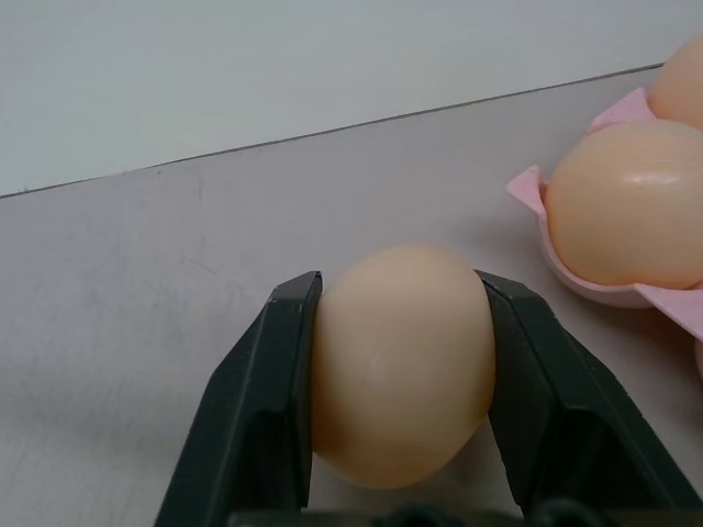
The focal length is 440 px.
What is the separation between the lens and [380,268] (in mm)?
85

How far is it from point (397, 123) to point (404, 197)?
0.113 ft

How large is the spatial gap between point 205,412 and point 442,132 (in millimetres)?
124

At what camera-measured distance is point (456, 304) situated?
7.9 cm

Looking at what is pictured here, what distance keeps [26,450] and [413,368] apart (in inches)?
3.42

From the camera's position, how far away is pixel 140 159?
0.464ft

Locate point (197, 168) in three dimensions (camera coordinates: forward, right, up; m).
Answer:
(0.140, -0.050, 0.031)

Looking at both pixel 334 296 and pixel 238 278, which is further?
pixel 238 278

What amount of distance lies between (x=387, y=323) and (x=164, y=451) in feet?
0.193

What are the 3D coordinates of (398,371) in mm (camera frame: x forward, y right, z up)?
(72, 8, -18)

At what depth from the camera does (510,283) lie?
9.2 centimetres

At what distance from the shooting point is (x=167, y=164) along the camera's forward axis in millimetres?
141

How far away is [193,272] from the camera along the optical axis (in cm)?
11.9

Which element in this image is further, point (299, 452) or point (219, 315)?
point (219, 315)

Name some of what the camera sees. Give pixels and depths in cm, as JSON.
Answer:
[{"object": "loose egg", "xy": [401, 362], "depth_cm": 7.3}]

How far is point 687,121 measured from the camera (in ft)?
0.362

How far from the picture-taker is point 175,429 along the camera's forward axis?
3.78 inches

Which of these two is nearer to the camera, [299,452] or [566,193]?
[299,452]
